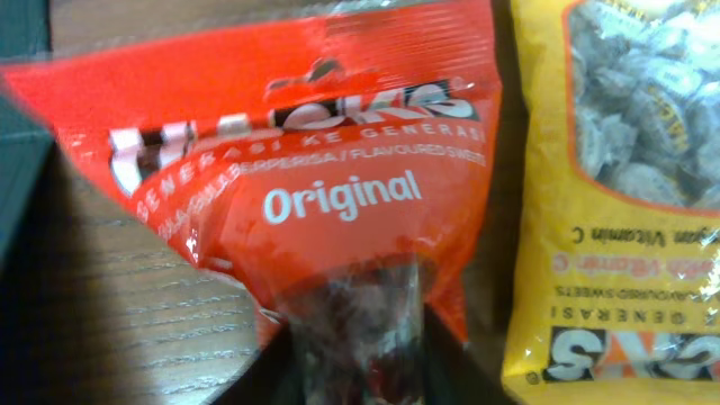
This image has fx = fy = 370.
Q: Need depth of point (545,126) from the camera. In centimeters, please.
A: around 11.3 cm
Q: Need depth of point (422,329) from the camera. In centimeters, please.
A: around 8.1 cm
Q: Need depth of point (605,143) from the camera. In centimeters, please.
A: around 11.2 cm
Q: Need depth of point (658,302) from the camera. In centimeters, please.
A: around 10.4 cm
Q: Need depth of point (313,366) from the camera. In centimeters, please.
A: around 7.5 cm
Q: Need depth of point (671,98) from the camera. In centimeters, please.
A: around 11.8 cm
